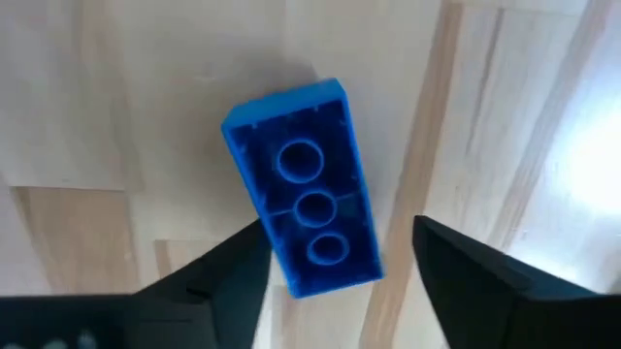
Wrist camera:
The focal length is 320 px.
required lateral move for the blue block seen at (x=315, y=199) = Left.
